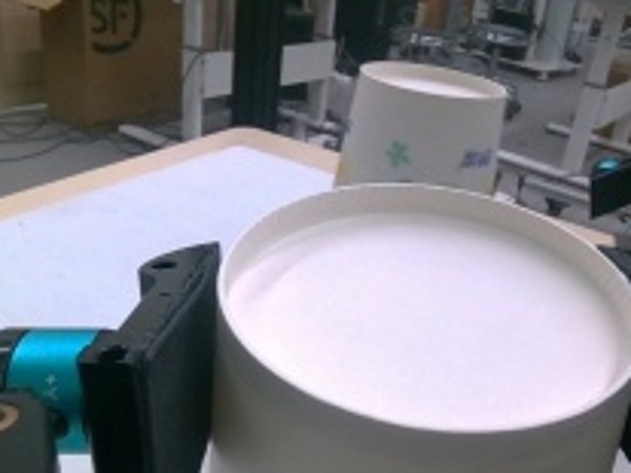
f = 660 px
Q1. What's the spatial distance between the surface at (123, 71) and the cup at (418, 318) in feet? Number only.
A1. 8.7

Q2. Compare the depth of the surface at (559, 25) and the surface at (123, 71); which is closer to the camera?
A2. surface at (123, 71)

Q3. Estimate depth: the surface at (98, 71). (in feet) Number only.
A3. 8.2

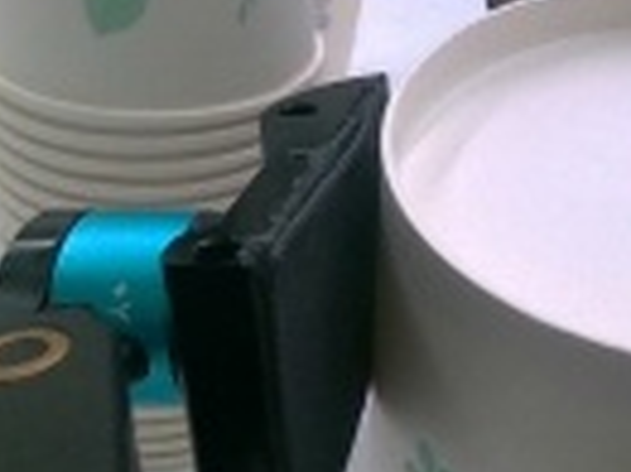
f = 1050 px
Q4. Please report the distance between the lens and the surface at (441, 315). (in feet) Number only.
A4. 0.2

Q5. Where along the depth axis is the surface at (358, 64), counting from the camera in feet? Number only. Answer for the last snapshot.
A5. 1.5

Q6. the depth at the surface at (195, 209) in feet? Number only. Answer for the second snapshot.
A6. 0.8

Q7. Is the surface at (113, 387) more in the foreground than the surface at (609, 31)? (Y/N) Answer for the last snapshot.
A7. Y

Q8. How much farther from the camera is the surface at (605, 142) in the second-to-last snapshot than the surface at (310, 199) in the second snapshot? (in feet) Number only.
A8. 10.2

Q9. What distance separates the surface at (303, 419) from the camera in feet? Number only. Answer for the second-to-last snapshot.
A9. 0.2

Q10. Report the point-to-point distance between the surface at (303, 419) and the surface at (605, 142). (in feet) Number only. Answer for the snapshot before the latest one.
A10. 11.4

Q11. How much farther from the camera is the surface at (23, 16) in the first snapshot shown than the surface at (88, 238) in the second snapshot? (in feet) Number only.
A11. 8.4

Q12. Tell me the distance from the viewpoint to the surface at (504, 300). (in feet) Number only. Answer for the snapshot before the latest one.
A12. 0.3

